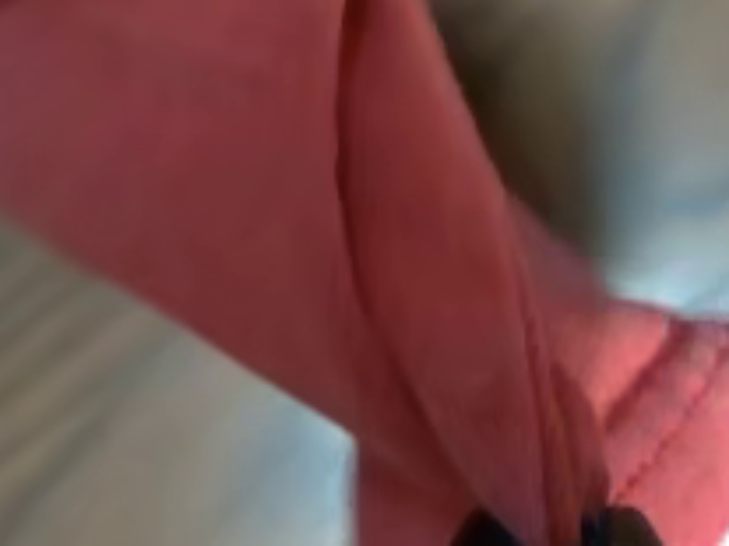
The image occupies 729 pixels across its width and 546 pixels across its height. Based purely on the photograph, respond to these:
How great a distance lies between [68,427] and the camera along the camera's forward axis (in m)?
0.266

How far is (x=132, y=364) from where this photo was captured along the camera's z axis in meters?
0.263

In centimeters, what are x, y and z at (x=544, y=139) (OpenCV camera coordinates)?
(4.1, -3.0, 25.3)

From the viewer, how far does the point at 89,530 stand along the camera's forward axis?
27.1 cm

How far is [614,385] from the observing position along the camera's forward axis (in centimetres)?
25.8

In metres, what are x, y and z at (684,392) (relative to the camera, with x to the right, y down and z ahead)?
(0.074, 0.028, 0.260)

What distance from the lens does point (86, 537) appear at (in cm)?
27.1

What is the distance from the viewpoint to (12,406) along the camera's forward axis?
265 mm

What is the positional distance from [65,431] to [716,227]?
0.151 m

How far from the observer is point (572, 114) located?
0.252 m

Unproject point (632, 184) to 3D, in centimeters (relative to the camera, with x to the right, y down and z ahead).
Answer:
(6.1, -2.0, 25.5)

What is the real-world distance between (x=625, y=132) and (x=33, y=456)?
0.148 metres

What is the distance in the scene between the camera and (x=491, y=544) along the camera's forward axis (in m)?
0.086

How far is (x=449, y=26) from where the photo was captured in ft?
0.815
